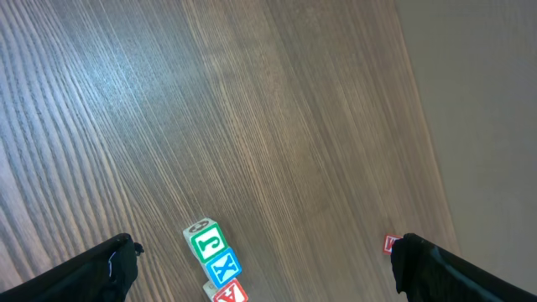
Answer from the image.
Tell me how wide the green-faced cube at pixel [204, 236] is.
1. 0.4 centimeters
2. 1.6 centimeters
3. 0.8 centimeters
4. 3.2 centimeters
4.
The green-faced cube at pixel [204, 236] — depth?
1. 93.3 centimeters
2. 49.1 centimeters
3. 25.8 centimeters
3.
